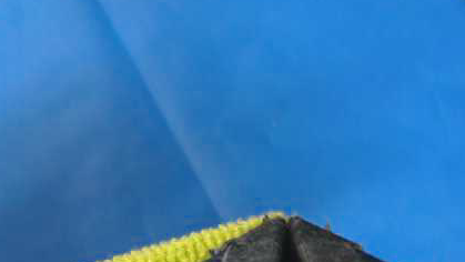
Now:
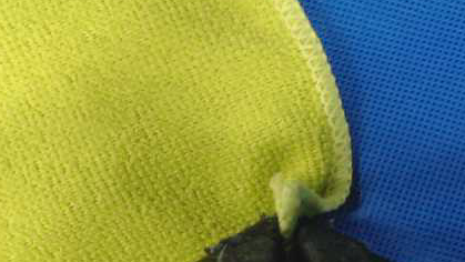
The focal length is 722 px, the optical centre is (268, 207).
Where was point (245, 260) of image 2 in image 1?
on the gripper
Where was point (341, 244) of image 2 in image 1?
on the gripper
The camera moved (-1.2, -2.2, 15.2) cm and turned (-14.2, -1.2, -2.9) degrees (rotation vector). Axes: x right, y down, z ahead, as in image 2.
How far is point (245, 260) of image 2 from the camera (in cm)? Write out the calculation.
In image 1: it moves with the camera, so can't triangulate
Estimated depth: about 12.0 cm
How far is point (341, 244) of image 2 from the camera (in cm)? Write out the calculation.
In image 1: it moves with the camera, so can't triangulate
Estimated depth: about 13.1 cm
